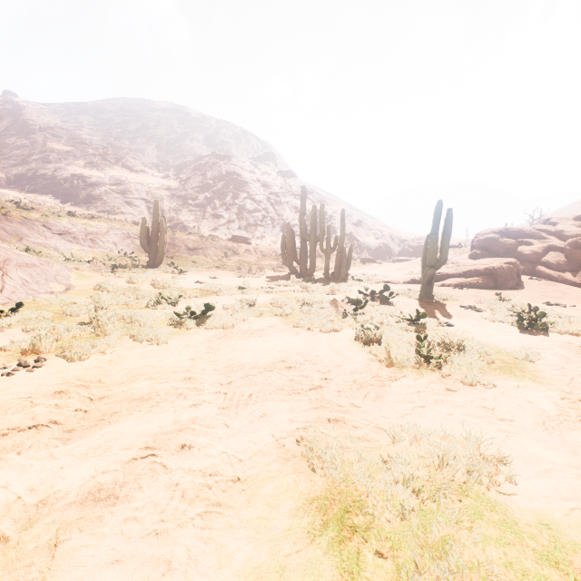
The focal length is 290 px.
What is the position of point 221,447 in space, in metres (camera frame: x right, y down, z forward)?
(-0.59, 1.36, 2.52)

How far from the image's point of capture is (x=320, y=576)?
1526 millimetres

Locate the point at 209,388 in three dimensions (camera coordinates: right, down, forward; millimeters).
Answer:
(-987, 1185, 3527)

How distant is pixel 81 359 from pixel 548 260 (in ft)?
72.6

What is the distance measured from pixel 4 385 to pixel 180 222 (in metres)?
44.0

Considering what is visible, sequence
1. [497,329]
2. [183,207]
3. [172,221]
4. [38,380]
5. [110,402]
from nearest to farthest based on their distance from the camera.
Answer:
[110,402] → [38,380] → [497,329] → [172,221] → [183,207]

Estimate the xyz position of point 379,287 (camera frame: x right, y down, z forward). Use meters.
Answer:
(4.31, -0.15, 14.01)

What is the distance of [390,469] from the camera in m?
2.21

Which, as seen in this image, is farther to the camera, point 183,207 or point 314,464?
point 183,207

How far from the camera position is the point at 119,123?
237ft

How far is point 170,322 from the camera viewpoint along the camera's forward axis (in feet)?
21.7

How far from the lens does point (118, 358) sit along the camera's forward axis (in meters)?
4.46

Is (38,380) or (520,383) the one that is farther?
(520,383)

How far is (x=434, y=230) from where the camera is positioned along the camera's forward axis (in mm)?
10117

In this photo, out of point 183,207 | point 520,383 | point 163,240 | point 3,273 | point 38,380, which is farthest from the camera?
point 183,207

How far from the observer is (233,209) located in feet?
161

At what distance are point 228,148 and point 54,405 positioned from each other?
3245 inches

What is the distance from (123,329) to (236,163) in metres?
64.2

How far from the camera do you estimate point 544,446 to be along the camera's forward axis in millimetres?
2691

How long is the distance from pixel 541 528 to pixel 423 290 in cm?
934

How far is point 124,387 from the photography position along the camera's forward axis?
351 centimetres

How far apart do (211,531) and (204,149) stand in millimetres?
82965

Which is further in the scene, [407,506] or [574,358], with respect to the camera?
[574,358]
